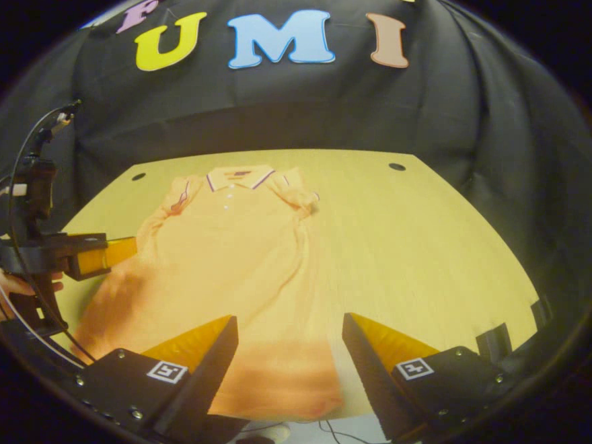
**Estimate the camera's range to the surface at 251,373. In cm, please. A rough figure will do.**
17 cm

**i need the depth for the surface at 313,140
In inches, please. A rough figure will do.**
27 in

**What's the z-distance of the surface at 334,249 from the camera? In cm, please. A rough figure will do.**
33 cm

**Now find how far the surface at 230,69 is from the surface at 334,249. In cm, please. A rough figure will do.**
69 cm

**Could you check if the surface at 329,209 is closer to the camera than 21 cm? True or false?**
false

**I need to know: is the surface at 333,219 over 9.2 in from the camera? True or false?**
true

